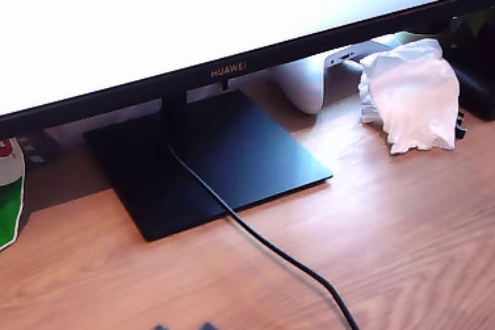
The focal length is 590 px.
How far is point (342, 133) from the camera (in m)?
0.603
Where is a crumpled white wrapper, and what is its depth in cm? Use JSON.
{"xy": [412, 95], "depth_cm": 57.4}
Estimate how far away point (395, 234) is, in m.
0.483
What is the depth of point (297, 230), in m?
0.494
